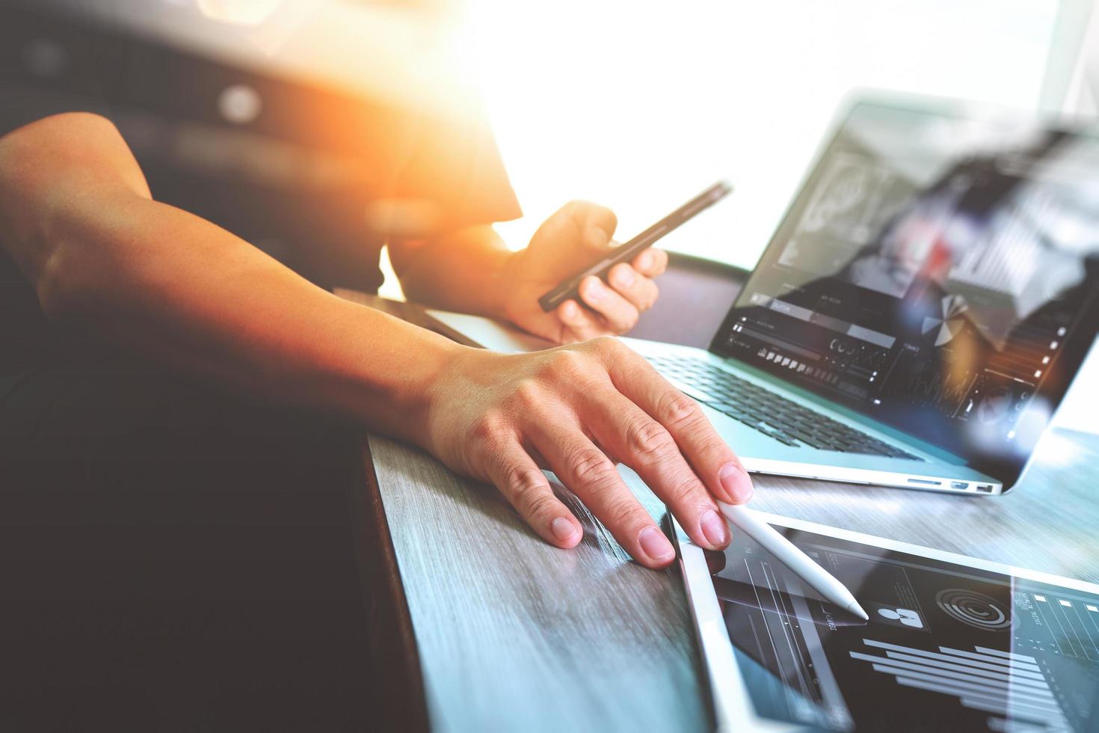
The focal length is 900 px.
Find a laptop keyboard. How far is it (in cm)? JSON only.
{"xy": [771, 410], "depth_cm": 60.8}
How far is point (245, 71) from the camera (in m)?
0.887
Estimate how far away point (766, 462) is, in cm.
48.1
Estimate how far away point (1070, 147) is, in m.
0.659
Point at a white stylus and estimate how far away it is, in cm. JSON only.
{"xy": [792, 557], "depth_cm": 35.4}
